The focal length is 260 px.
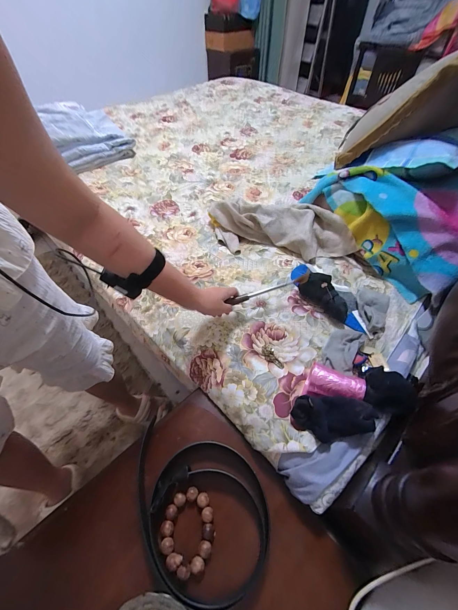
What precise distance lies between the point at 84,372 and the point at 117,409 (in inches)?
15.32

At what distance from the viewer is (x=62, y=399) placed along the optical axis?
0.962 m

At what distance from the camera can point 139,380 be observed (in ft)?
3.302

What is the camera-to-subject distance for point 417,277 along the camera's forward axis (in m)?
0.572

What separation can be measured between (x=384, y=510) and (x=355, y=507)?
0.041m

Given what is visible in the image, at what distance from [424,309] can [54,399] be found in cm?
121.5

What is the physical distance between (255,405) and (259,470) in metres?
0.105

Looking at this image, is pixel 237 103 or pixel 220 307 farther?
pixel 237 103

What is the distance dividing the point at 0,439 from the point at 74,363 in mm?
195

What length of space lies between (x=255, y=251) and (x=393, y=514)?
588 millimetres

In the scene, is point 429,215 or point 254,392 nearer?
point 254,392

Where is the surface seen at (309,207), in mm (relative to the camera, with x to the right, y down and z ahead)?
(226, -272, 713)

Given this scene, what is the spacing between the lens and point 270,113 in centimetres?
133.2

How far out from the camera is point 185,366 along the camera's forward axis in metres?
0.550

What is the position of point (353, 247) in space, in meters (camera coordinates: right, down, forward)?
(0.317, -0.147, 0.650)

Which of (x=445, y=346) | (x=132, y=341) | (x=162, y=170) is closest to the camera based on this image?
(x=445, y=346)

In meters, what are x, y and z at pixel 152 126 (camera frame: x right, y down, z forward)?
(-0.378, -0.883, 1.263)

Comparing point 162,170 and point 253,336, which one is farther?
point 162,170

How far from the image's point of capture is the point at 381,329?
0.536 m

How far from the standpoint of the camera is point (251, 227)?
72.3cm

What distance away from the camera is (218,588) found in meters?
0.364

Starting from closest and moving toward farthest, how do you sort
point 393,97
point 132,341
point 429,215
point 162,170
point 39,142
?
point 39,142
point 429,215
point 393,97
point 162,170
point 132,341

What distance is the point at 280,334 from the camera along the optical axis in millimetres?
541
